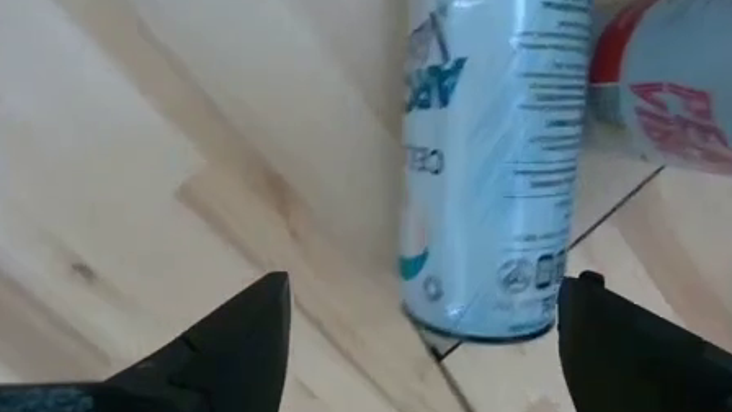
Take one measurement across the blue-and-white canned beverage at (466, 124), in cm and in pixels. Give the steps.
Actual span ~ 5.3 cm
Opposite edges: (404, 121), (581, 131)
Span in the image = sqrt((581 - 404)**2 + (131 - 121)**2) = 177 px
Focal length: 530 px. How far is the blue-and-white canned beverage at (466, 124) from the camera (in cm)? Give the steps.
Depth = focal length * actual span / span in the image = 530 * 5.3 / 177 = 15.9 cm
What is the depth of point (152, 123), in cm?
21.9
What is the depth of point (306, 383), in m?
0.260
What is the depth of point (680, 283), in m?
0.286
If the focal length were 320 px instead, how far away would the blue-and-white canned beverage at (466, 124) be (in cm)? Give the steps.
Depth = focal length * actual span / span in the image = 320 * 5.3 / 177 = 9.6 cm
